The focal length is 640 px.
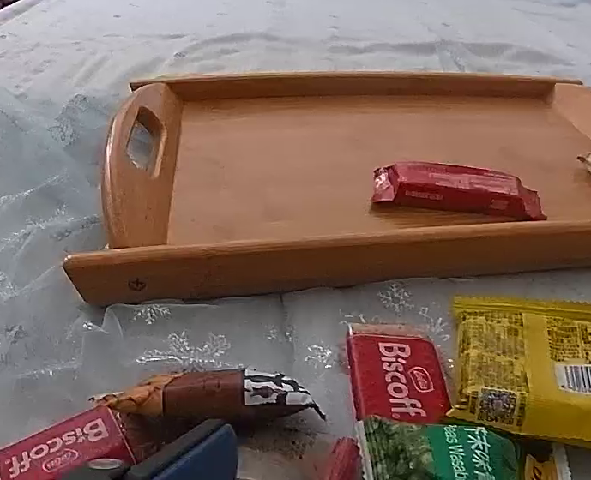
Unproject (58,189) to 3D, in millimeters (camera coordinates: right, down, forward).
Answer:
(-140, -30, 358)

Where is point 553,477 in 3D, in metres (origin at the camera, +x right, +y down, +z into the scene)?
(0.079, 0.076, 0.181)

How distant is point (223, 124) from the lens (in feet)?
1.453

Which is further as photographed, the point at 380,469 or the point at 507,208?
the point at 507,208

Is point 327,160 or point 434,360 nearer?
point 434,360

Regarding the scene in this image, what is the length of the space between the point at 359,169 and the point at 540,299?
0.476ft

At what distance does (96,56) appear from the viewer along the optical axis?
0.650 metres

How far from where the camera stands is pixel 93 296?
0.273 meters

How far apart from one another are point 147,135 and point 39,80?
0.800 ft

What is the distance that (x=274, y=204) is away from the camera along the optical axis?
13.58 inches

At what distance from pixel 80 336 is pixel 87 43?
55.5cm

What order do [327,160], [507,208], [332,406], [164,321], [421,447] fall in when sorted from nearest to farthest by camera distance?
[421,447]
[332,406]
[164,321]
[507,208]
[327,160]

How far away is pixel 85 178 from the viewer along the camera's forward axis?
0.366 m

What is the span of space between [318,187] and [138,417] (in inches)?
7.98

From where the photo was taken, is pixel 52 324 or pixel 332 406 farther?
pixel 52 324

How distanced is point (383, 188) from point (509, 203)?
6.8 cm

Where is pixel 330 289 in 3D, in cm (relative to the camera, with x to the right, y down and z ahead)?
(1.6, 2.2, 28.6)

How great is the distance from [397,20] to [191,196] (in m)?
0.568

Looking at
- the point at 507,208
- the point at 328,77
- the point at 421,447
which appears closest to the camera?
the point at 421,447

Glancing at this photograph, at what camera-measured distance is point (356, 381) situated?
0.734 feet

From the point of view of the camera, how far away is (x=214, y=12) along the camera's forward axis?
0.853 m

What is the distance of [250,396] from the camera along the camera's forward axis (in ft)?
0.613

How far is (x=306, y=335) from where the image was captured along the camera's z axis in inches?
10.11
